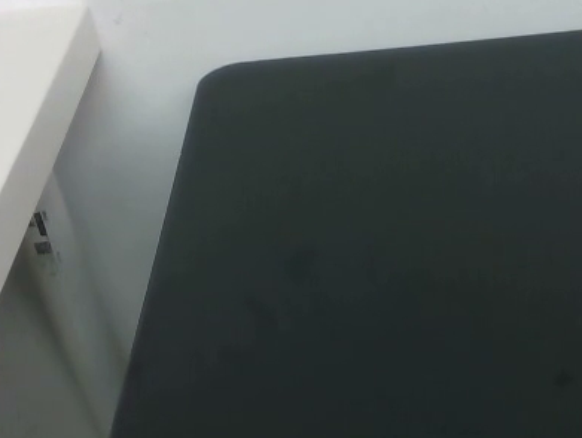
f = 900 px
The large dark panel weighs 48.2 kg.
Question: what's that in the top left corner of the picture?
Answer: It's a white flat slab with a straight edge, possibly part of a table or shelf.

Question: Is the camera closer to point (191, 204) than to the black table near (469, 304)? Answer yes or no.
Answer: no

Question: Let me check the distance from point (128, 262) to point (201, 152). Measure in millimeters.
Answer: 255mm

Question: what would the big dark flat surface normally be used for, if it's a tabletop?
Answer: A tabletop is normally used for setting things down and working on.

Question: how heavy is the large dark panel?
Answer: The large dark panel weighs 48.2 kg.

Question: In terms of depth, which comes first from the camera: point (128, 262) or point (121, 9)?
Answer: point (121, 9)

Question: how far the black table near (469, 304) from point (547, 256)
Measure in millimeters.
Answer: 55mm

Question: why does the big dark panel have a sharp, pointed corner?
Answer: It doesn't, that corner is rounded.

